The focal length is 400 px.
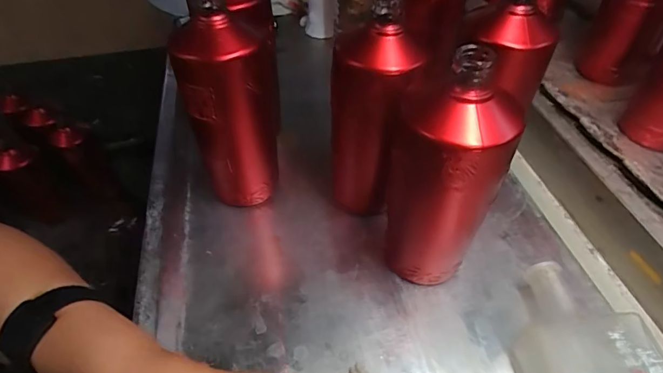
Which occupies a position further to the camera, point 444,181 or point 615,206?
point 615,206

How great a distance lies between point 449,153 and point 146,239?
0.31 metres

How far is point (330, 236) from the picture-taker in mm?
423

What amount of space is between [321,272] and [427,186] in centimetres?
15.1

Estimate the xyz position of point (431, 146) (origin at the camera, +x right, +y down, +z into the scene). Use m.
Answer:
(0.065, -0.026, 0.260)

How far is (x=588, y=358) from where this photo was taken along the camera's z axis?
0.29m

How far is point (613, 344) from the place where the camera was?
0.959 feet

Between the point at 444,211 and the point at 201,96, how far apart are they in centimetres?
22.2

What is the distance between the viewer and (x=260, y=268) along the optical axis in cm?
39.3

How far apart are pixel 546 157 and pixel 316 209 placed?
289 millimetres

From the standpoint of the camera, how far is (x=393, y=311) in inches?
14.28

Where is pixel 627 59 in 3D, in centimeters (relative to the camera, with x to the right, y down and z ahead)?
(39.4, -16.9, 53.7)

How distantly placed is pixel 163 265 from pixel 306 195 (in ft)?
0.56

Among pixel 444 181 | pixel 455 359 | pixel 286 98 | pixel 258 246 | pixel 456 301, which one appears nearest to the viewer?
pixel 444 181

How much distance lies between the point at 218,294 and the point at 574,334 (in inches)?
11.46

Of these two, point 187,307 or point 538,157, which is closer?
point 187,307

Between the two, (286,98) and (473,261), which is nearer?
(473,261)

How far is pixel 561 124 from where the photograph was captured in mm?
487

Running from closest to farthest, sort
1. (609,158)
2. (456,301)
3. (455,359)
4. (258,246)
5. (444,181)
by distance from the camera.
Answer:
(444,181) → (455,359) → (456,301) → (258,246) → (609,158)

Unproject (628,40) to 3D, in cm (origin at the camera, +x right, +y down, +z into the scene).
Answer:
(38.9, -19.0, 52.8)

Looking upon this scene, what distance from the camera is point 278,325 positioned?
0.35 metres

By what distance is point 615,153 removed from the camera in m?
0.46

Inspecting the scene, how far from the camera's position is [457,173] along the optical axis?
10.42 inches
